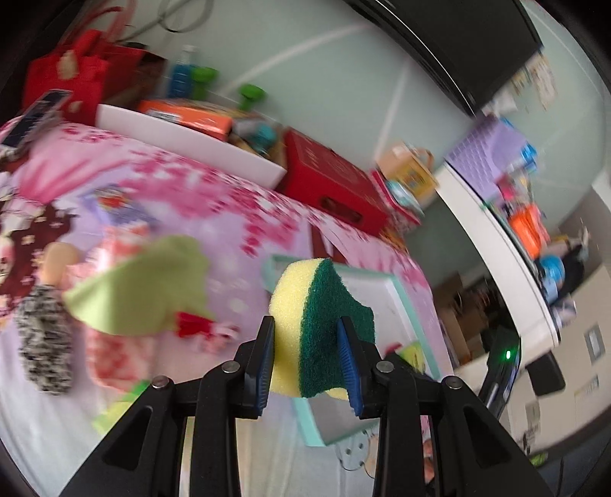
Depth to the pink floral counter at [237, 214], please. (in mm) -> Roughly 335 mm.
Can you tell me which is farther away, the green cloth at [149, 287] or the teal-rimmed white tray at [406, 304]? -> The teal-rimmed white tray.
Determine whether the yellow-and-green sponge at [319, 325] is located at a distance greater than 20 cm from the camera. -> Nope.
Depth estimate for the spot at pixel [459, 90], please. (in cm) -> Roughly 41.1 cm.
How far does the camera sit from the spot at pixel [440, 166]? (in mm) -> Roughly 787 mm.
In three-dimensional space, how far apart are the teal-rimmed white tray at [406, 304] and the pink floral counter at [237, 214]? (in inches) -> Roughly 14.0 in.
